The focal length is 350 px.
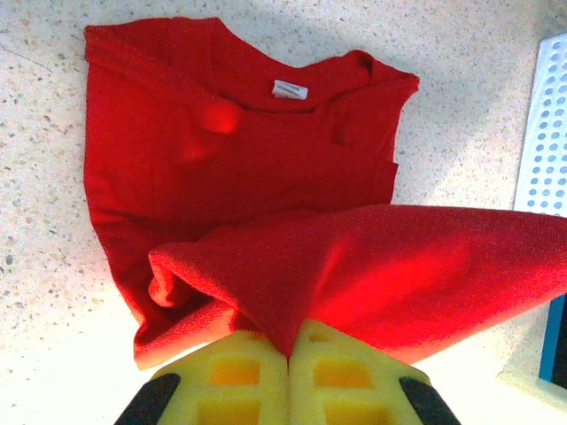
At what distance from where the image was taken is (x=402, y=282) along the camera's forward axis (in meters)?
0.13

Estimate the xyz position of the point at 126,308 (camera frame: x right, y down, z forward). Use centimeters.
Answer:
(-10.8, 6.7, 23.6)

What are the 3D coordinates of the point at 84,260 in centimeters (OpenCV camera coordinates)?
(-12.8, 3.1, 22.0)

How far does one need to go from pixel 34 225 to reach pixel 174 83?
121 millimetres

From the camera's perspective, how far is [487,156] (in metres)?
0.43

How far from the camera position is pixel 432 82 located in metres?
0.37

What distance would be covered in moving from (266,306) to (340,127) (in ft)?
0.76

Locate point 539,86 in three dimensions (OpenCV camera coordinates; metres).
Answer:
(0.341, -0.168, 0.454)

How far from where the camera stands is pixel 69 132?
8.24 inches

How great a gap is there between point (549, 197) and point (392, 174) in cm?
25.6

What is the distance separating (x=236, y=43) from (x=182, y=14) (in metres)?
0.04

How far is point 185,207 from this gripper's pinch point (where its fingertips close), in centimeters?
16.5

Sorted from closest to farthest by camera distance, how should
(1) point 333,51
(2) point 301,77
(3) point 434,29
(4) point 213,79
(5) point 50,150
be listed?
(5) point 50,150, (4) point 213,79, (2) point 301,77, (1) point 333,51, (3) point 434,29

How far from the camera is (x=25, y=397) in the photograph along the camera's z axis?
0.696 ft

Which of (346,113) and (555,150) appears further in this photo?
(555,150)

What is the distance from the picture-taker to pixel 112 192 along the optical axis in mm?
217

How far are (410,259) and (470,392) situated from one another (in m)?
0.45

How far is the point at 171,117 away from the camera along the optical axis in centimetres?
22.2

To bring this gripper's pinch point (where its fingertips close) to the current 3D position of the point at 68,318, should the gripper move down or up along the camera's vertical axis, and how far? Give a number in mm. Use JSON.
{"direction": "down", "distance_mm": 34}

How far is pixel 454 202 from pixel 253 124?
0.28 metres

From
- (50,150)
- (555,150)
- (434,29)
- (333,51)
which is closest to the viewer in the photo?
(50,150)

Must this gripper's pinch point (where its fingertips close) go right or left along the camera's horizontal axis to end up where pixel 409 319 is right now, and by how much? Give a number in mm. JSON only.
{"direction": "right", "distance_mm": 46}

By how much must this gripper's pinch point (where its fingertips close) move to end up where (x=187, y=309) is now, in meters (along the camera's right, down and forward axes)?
(-0.058, 0.023, 0.111)

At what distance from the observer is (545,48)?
0.45m

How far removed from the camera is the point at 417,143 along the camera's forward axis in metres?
0.36

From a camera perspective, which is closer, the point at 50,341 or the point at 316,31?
the point at 50,341
